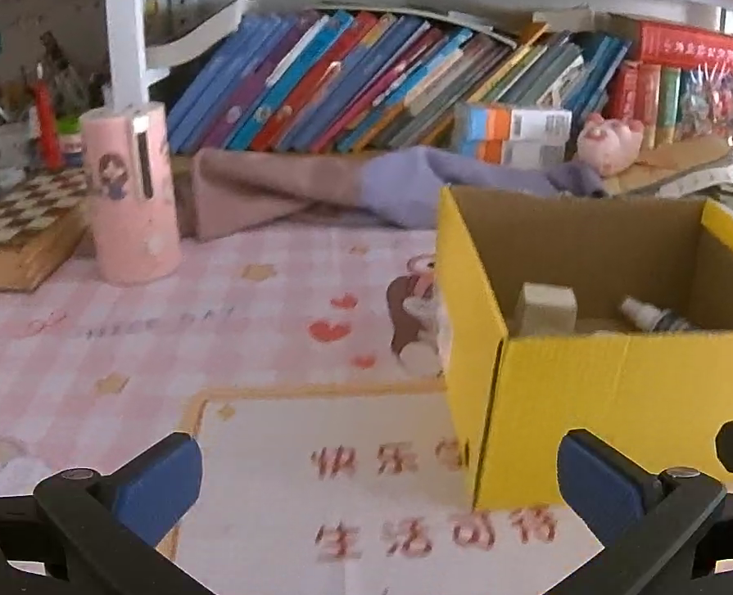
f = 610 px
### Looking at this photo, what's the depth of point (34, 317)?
Roughly 50.6 cm from the viewpoint.

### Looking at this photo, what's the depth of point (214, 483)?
Roughly 34.7 cm from the viewpoint.

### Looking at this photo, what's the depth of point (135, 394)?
Roughly 41.8 cm from the viewpoint.

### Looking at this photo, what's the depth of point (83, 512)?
Roughly 8.0 cm from the viewpoint.

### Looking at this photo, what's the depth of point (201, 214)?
Roughly 64.3 cm from the viewpoint.

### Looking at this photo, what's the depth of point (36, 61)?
Roughly 89.3 cm from the viewpoint.

